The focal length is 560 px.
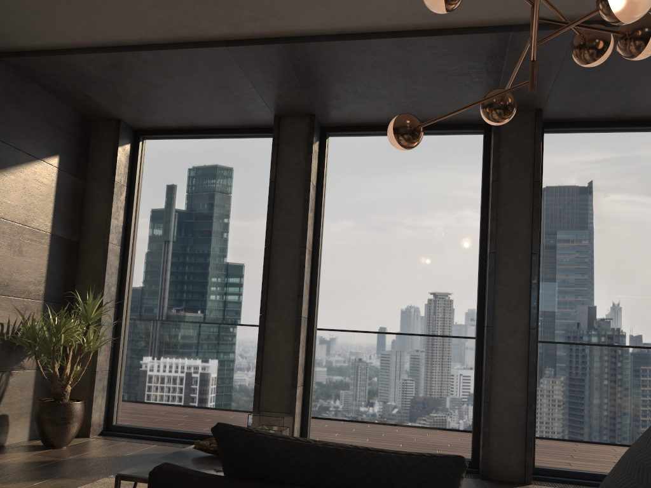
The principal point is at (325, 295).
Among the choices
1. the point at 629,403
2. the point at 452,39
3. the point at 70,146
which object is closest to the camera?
the point at 452,39

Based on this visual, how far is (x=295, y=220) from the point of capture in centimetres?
496

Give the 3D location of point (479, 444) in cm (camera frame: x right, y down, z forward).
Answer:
(128, 124, 468)

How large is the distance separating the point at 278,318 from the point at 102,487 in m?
2.01

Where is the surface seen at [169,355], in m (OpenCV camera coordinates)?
(-1.49, 0.57, 5.36)

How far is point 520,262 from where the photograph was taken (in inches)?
179

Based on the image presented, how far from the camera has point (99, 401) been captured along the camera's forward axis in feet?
17.2

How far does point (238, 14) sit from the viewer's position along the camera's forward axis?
3.63m

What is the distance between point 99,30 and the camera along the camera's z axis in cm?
392

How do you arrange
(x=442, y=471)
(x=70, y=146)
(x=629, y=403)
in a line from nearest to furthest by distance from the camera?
(x=442, y=471) < (x=629, y=403) < (x=70, y=146)

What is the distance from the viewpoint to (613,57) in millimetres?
3762

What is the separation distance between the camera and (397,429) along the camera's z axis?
4861mm

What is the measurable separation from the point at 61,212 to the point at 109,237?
46 centimetres

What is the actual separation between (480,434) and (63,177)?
430 centimetres

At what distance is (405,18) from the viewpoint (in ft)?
11.7

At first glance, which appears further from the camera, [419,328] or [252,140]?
[252,140]

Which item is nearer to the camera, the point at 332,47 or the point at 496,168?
the point at 332,47

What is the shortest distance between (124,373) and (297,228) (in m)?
2.21

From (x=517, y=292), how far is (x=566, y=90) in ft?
5.18

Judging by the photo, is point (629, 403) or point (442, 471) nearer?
point (442, 471)

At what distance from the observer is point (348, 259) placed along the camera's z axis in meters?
5.10

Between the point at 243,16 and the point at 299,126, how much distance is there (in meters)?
1.46

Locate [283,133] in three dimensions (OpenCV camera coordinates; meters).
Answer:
(-0.38, -1.47, 5.07)
